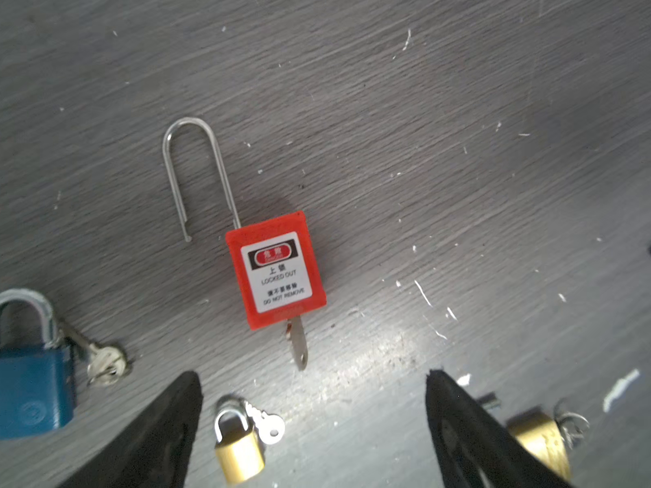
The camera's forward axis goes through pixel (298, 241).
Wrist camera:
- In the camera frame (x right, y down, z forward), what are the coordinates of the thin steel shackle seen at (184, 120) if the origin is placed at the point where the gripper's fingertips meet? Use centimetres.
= (-6.5, -10.5, 4.8)
